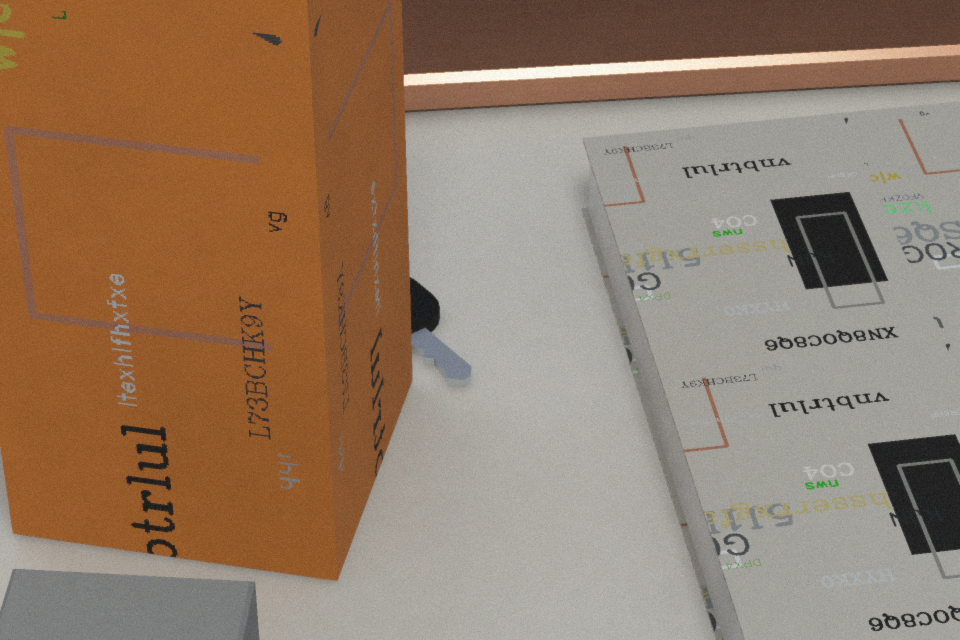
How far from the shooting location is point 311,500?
2.099 ft

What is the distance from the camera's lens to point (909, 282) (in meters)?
0.70

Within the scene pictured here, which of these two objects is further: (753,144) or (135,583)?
(753,144)

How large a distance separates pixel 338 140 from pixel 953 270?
175 mm

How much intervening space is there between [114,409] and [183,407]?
0.02m

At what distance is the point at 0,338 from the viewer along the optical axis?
2.069 feet

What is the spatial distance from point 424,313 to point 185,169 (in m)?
0.14

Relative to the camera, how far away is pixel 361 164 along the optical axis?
624mm

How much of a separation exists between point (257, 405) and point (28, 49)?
3.67 inches

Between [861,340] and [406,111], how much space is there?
168mm

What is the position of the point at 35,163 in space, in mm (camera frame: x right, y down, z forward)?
(-89, -31, 599)

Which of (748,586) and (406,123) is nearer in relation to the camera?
(748,586)

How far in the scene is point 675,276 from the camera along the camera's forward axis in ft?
2.30

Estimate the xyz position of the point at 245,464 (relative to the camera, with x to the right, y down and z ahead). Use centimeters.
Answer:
(-5.0, 3.1, 63.7)

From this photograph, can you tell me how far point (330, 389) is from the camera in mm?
622

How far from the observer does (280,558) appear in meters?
0.65

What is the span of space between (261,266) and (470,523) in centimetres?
9.6

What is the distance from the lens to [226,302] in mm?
611

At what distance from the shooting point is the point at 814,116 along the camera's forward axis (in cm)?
75.4

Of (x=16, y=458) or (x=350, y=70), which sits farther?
(x=16, y=458)

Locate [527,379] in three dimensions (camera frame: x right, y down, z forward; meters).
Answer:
(0.011, 0.014, 0.708)

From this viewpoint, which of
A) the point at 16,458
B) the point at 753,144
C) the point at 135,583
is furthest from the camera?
the point at 753,144

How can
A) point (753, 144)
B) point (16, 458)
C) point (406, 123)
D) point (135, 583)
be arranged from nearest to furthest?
1. point (135, 583)
2. point (16, 458)
3. point (753, 144)
4. point (406, 123)
